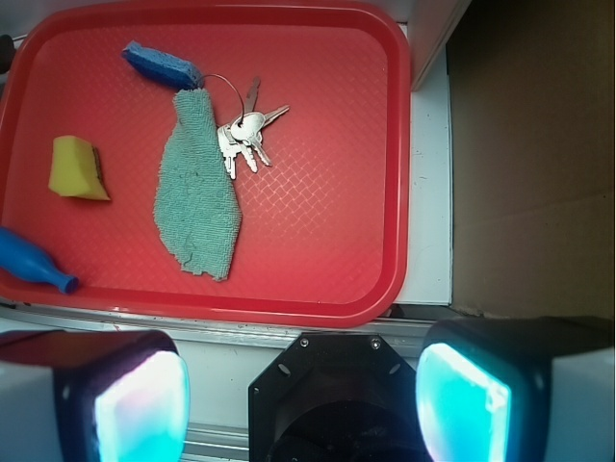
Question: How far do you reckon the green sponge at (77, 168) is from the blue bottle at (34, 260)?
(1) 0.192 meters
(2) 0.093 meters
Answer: 2

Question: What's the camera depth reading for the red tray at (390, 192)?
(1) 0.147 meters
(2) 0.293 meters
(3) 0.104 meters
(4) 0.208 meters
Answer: 2

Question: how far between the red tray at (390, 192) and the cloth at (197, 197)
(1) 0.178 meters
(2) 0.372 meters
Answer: 1

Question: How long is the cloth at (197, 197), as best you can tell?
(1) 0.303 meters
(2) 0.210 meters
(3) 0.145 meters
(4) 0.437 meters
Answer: 3

